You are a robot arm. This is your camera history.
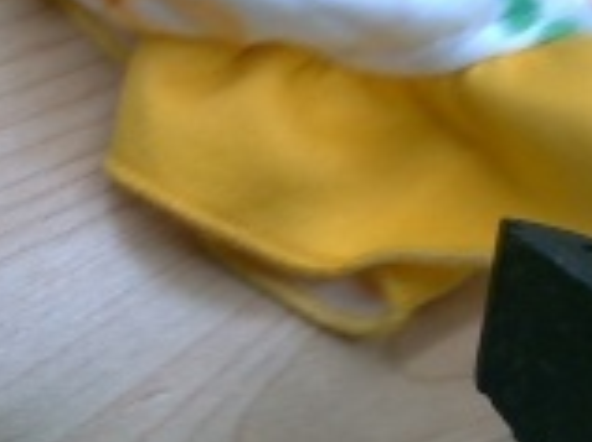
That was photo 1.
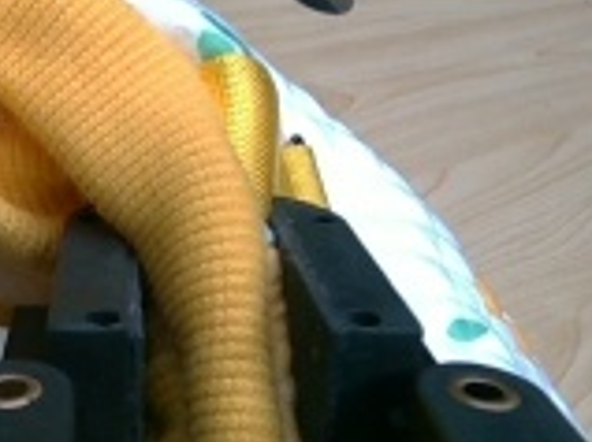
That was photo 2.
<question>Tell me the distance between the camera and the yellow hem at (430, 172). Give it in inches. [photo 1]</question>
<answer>about 5.5 in</answer>
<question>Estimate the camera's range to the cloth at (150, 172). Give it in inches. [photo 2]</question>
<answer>about 3.5 in</answer>
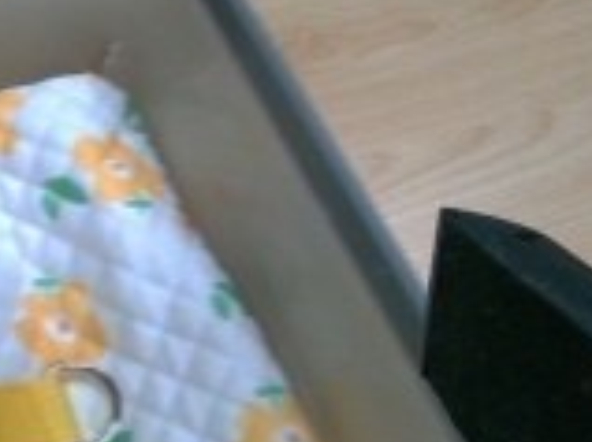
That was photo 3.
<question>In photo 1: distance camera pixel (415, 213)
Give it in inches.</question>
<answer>about 5.5 in</answer>
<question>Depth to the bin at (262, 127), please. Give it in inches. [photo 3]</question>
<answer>about 8.5 in</answer>
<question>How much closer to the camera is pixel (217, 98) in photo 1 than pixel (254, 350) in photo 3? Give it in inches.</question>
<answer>3.4 in</answer>
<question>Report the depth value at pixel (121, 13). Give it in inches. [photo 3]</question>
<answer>about 9.7 in</answer>
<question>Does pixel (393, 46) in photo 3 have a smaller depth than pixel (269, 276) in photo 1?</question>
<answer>no</answer>
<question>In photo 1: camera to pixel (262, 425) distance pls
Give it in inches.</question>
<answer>about 5.0 in</answer>
